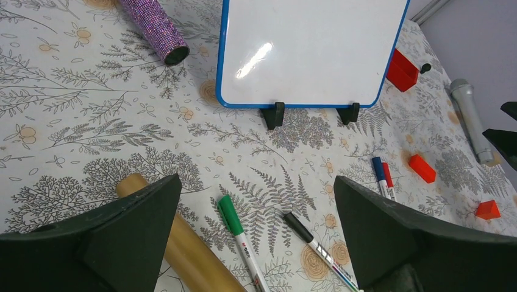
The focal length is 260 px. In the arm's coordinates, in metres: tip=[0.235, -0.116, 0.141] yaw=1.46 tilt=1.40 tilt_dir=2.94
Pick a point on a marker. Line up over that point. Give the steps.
Marker: pixel (225, 205)
Spot straight below the gripper: (196, 228)
Gap right in the image ≈ 0.025 m
Gap up in the image ≈ 0.023 m
Image right, in the arm's axes = (cos(yaw), sin(yaw)) = (cos(1.46), sin(1.46)) = (0.111, 0.994)
Image up, in the arm's axes = (-sin(yaw), cos(yaw)) = (-0.994, 0.111)
Move = gap right × image right + gap up × image up = 0.025 × (0.111, 0.994) + 0.023 × (-0.994, 0.111) = (-0.020, 0.027) m
Target = tip + move = (0.235, -0.116) + (-0.020, 0.027) = (0.215, -0.089) m
Distance to move = √((-0.020)² + 0.027²) = 0.034 m
Lined up before the move (within 0.02 m)? 0.034 ≥ 0.02, so no
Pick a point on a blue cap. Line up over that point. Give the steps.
Blue cap: pixel (377, 163)
Spot straight below the gripper: (196, 228)
Gap right in the image ≈ 0.271 m
Gap up in the image ≈ 0.122 m
Image right, in the arm's axes = (cos(yaw), sin(yaw)) = (cos(1.46), sin(1.46)) = (0.111, 0.994)
Image up, in the arm's axes = (-sin(yaw), cos(yaw)) = (-0.994, 0.111)
Move = gap right × image right + gap up × image up = 0.271 × (0.111, 0.994) + 0.122 × (-0.994, 0.111) = (-0.091, 0.283) m
Target = tip + move = (0.235, -0.116) + (-0.091, 0.283) = (0.144, 0.167) m
Distance to move = √((-0.091)² + 0.283²) = 0.297 m
Lined up before the move (within 0.02 m)? 0.297 ≥ 0.02, so no
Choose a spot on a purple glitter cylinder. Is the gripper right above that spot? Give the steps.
Purple glitter cylinder: pixel (169, 47)
Spot straight below the gripper: (196, 228)
Gap right in the image ≈ -0.062 m
Gap up in the image ≈ 0.188 m
Image right, in the arm's axes = (cos(yaw), sin(yaw)) = (cos(1.46), sin(1.46)) = (0.111, 0.994)
Image up, in the arm's axes = (-sin(yaw), cos(yaw)) = (-0.994, 0.111)
Move = gap right × image right + gap up × image up = -0.062 × (0.111, 0.994) + 0.188 × (-0.994, 0.111) = (-0.194, -0.041) m
Target = tip + move = (0.235, -0.116) + (-0.194, -0.041) = (0.041, -0.157) m
Distance to move = √((-0.194)² + (-0.041)²) = 0.198 m
Lined up (within 0.02 m)? 0.198 ≥ 0.02, so no
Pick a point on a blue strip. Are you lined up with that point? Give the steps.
Blue strip: pixel (234, 106)
Spot straight below the gripper: (196, 228)
Gap right in the image ≈ 0.024 m
Gap up in the image ≈ 0.140 m
Image right, in the arm's axes = (cos(yaw), sin(yaw)) = (cos(1.46), sin(1.46)) = (0.111, 0.994)
Image up, in the arm's axes = (-sin(yaw), cos(yaw)) = (-0.994, 0.111)
Move = gap right × image right + gap up × image up = 0.024 × (0.111, 0.994) + 0.140 × (-0.994, 0.111) = (-0.136, 0.039) m
Target = tip + move = (0.235, -0.116) + (-0.136, 0.039) = (0.099, -0.077) m
Distance to move = √((-0.136)² + 0.039²) = 0.141 m
Lined up (within 0.02 m)? 0.141 ≥ 0.02, so no
